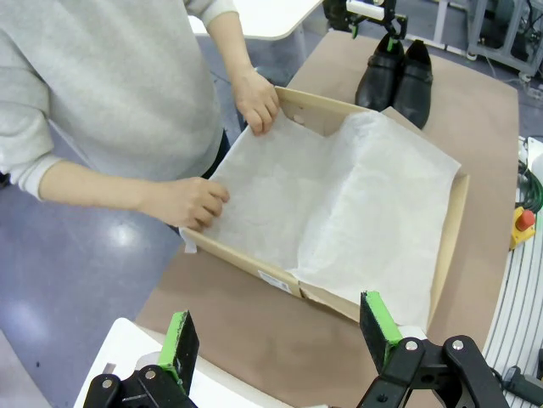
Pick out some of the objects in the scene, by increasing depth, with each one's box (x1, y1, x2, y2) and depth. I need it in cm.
1. white tissue paper: [205, 112, 460, 328]; 45.1 cm
2. red emergency stop button: [515, 210, 535, 231]; 50.0 cm
3. black leather shoe: [393, 40, 433, 129]; 59.1 cm
4. black leather shoe: [355, 34, 404, 111]; 62.1 cm

